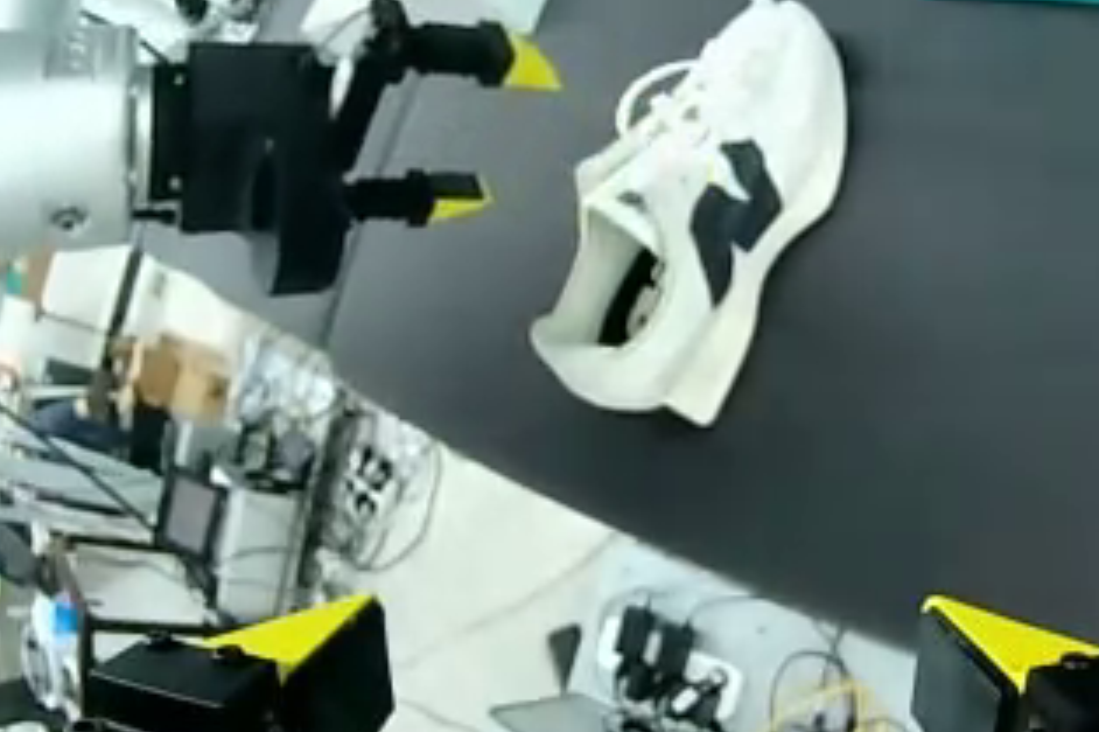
Question: teleop here, will the shoe seen at (726,162) fit between the pads at 6.1 inches open? Yes or no?
Answer: yes

